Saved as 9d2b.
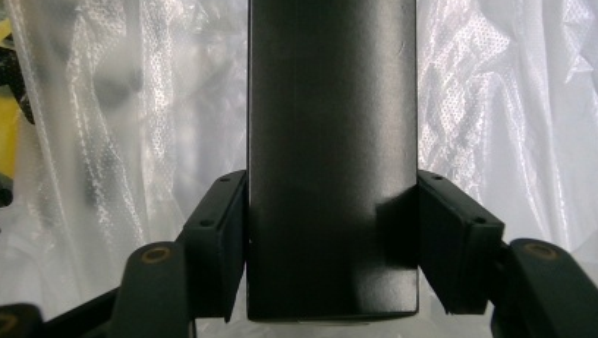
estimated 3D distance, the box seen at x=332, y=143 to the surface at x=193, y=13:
0.089 m.
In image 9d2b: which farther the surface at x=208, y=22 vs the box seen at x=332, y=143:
The surface at x=208, y=22.
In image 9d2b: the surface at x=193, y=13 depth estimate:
0.131 m.
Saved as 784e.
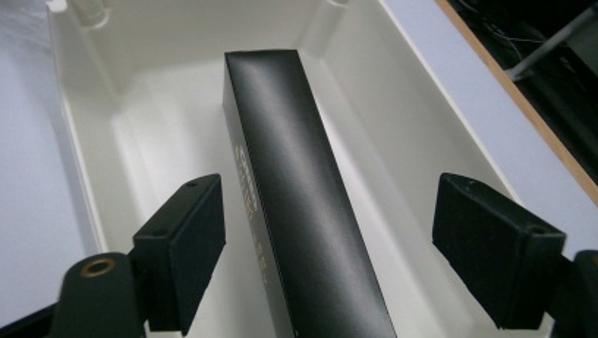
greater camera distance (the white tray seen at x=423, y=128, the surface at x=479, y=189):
The white tray seen at x=423, y=128.
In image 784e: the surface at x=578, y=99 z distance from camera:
1.683 m.
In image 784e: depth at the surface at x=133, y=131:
0.217 m.
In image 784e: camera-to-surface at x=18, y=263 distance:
0.171 m.
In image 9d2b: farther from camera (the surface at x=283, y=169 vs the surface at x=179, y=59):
The surface at x=179, y=59.
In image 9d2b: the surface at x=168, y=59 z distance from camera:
0.126 m.
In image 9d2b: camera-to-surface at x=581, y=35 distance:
0.111 m.
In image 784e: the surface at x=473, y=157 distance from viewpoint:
0.194 m.
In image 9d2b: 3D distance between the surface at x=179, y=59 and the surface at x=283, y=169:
0.075 m.
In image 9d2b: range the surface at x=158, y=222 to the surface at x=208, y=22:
0.086 m.
